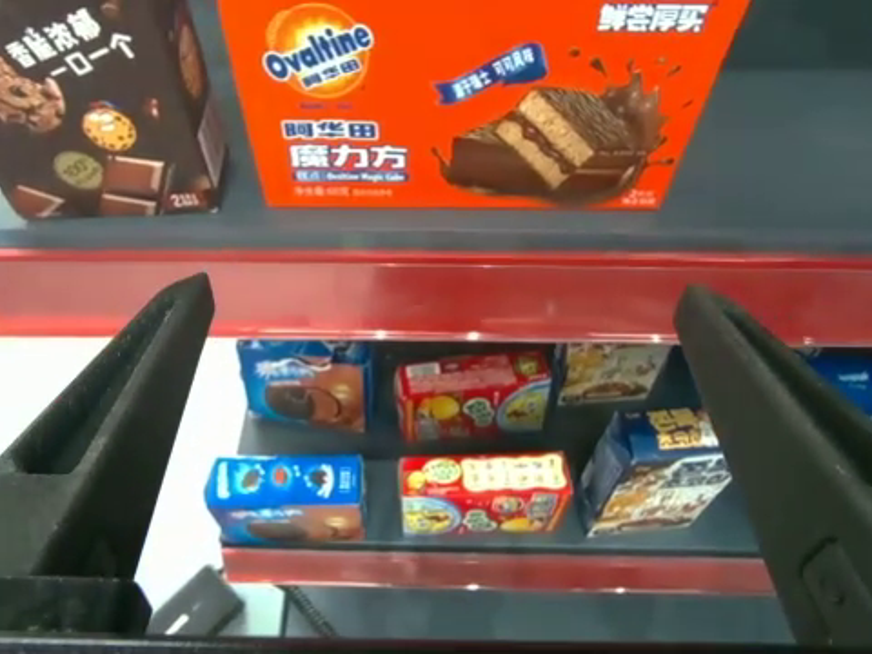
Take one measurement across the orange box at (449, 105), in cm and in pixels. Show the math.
Physical size ≈ 15.7 cm
Edges: (242, 105), (702, 105)
Apparent size = 702 − 242 = 460 px
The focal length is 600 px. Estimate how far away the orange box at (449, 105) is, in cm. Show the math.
Distance from the camera = focal length × physical size ÷ apparent size = 600 × 15.7 ÷ 460 = 20.5 cm
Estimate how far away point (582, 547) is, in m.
0.554
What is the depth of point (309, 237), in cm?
23.4
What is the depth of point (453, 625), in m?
0.825
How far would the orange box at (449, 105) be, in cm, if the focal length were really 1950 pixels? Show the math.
Distance from the camera = focal length × physical size ÷ apparent size = 1950 × 15.7 ÷ 460 = 66.6 cm
